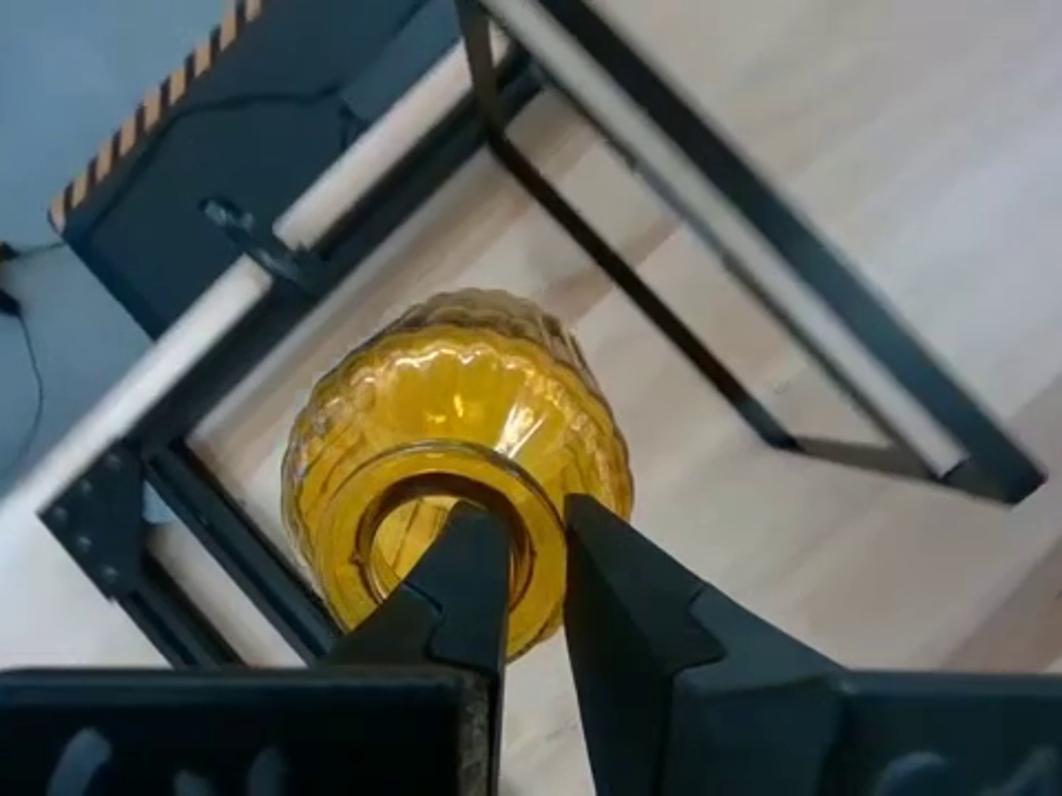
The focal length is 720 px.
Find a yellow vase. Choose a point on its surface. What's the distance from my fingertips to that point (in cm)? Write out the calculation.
Where the fingertips would meet: pixel (542, 529), depth: about 11.0 cm
Yellow vase: pixel (459, 412), depth: about 11.3 cm
Ahead = object depth - fingertip depth = 11.3 - 11.0 = 0.3 cm
Right of the fingertips: about -1.3 cm
Down from the fingertips: about -1.8 cm
Distance = sqrt(ahead^2 + right^2 + down^2) = sqrt(0.3^2 + (-1.3)^2 + (-1.8)^2) = 2.2 cm
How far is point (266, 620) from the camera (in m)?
0.367
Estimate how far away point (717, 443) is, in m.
0.344
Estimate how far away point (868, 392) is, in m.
0.172
